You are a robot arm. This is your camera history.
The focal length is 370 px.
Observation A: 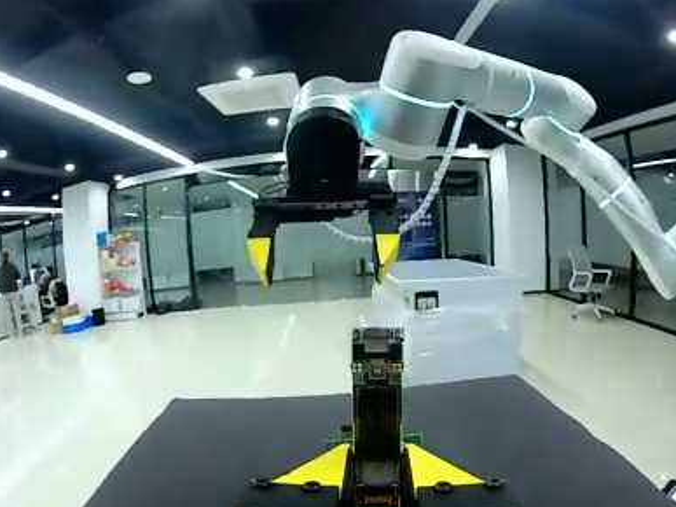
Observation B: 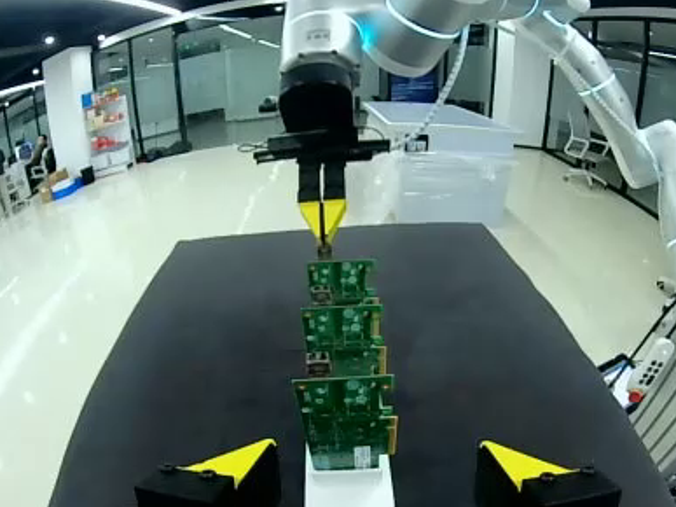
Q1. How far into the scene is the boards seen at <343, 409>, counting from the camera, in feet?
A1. 0.8 ft

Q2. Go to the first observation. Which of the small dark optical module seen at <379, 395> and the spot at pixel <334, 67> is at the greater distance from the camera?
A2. the spot at pixel <334, 67>

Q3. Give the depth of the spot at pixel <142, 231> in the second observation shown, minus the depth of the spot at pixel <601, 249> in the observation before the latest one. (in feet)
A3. -4.5 ft

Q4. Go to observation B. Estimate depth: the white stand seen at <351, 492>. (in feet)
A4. 0.9 ft

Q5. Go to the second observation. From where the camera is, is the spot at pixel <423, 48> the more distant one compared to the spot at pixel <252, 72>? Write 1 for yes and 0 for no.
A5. 0

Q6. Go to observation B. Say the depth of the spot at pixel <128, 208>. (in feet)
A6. 12.0 ft

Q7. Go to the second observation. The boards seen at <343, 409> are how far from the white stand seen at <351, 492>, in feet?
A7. 0.4 ft

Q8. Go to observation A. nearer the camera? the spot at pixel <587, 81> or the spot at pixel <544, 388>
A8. the spot at pixel <544, 388>

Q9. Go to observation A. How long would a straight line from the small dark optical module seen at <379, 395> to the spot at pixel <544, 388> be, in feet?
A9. 8.9 ft

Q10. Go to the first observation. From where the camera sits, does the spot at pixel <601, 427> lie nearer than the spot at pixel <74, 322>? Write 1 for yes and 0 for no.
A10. 1

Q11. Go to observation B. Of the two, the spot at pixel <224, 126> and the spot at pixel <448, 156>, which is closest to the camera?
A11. the spot at pixel <448, 156>

